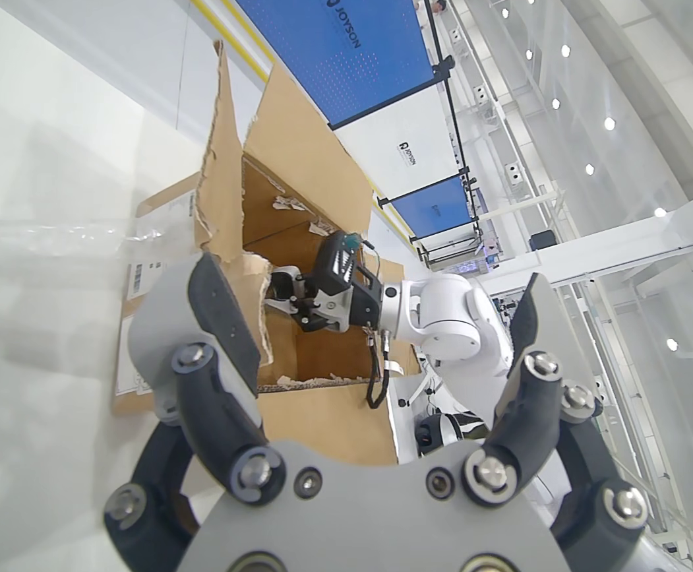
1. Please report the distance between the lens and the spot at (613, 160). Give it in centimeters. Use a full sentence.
Along the camera's viewing axis, the spot at (613, 160) is 599.3 cm out.
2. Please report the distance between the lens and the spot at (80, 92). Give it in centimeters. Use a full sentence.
Along the camera's viewing axis, the spot at (80, 92) is 34.8 cm out.
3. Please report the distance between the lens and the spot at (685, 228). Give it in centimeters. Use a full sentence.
Along the camera's viewing axis, the spot at (685, 228) is 475.2 cm out.
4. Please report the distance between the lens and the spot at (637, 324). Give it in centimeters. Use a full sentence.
Along the camera's viewing axis, the spot at (637, 324) is 630.7 cm out.
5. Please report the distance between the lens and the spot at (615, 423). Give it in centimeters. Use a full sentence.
Along the camera's viewing axis, the spot at (615, 423) is 625.7 cm out.
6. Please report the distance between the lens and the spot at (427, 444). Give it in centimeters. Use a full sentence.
Along the camera's viewing axis, the spot at (427, 444) is 271.0 cm out.
